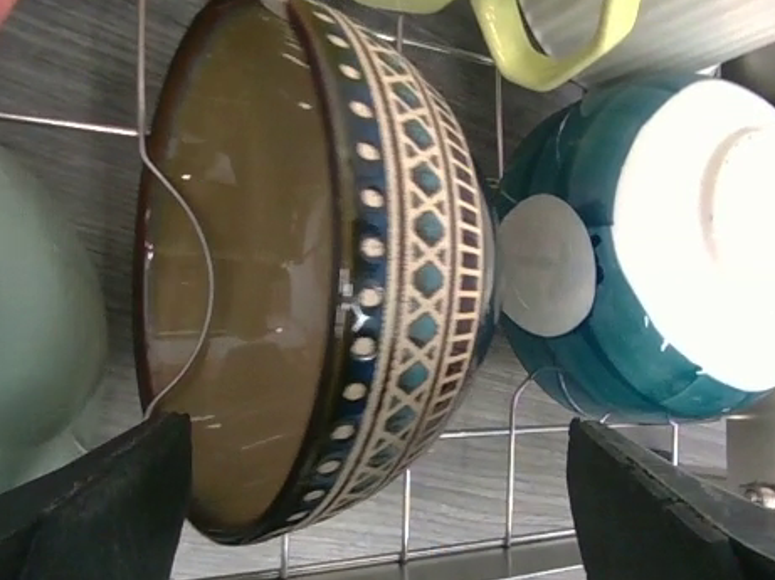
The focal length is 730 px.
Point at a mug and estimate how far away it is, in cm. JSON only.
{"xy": [664, 199], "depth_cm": 19.3}
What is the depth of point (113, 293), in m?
0.224
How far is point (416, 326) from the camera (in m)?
0.116
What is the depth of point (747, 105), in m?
0.209
